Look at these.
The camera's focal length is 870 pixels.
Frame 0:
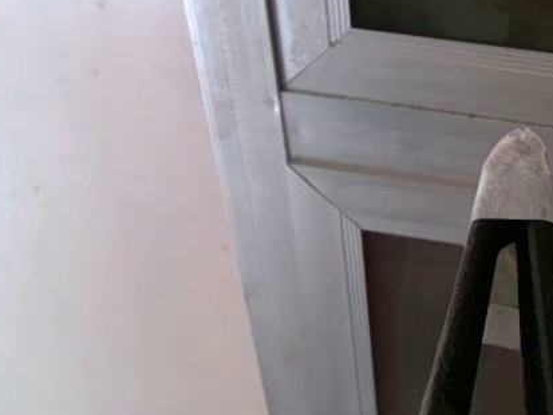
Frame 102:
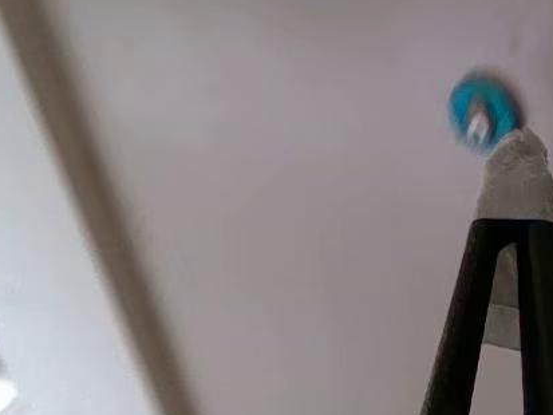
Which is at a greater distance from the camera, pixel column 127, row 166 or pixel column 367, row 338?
Pixel column 127, row 166.
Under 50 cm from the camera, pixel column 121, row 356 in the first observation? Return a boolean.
False
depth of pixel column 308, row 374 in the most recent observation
80.9 cm.
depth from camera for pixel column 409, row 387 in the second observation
71.3 cm.
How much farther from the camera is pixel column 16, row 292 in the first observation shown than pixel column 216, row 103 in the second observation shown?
27.0 cm.
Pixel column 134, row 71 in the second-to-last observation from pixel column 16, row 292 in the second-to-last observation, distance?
35.5 cm.
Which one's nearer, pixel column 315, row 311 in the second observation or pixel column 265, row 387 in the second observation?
Pixel column 315, row 311 in the second observation.
